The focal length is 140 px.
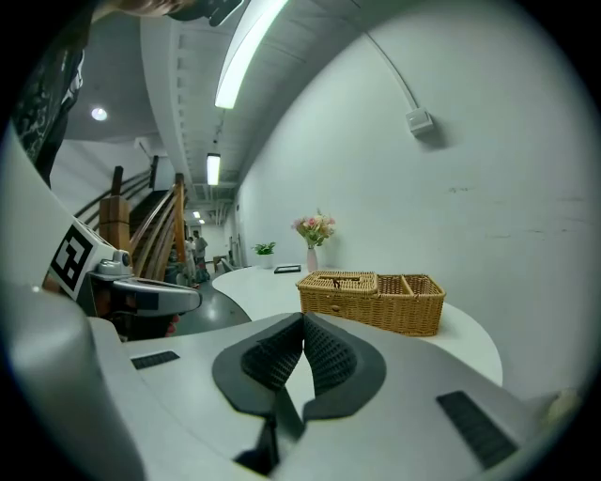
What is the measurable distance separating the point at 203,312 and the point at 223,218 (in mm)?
3365

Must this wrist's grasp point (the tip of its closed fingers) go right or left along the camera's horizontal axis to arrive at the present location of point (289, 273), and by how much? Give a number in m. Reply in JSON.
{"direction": "left", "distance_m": 0.076}

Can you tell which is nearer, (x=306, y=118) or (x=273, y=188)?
(x=306, y=118)

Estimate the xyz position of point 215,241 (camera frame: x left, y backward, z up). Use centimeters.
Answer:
(301.2, -437.7, 1.8)

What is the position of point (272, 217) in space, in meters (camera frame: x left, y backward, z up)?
(0.352, -1.558, 0.280)

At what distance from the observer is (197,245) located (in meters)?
3.677

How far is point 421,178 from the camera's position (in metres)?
0.408

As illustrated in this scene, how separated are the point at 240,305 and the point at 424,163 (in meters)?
0.825

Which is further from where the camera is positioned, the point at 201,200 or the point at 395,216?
the point at 201,200

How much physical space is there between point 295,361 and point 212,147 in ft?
10.542

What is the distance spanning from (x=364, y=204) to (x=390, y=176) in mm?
169

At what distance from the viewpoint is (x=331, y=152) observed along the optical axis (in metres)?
0.746

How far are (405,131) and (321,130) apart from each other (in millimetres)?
559

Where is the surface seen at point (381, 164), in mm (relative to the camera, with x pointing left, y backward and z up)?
(-334, -526, 335)

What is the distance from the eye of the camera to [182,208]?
235.4 cm

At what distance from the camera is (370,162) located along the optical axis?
567 millimetres

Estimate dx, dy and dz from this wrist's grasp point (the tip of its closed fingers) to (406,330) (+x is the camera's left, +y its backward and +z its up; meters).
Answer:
(-0.210, -0.115, -0.122)

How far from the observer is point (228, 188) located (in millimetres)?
3699

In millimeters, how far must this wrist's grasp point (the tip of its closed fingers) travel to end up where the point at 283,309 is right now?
341

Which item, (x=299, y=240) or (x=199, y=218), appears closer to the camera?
(x=299, y=240)

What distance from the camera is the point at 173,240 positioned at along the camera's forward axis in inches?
84.29

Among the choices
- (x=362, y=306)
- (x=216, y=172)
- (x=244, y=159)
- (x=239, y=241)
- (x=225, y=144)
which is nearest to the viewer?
(x=362, y=306)

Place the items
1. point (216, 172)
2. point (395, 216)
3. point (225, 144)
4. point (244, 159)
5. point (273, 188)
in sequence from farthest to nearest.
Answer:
point (244, 159)
point (216, 172)
point (225, 144)
point (273, 188)
point (395, 216)

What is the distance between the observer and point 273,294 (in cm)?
52.1

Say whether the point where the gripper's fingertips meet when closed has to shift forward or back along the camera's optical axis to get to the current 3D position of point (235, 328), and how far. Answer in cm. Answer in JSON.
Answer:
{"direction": "back", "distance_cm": 3.0}

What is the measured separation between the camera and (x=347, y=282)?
0.308 meters

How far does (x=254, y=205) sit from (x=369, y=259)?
2.021 meters
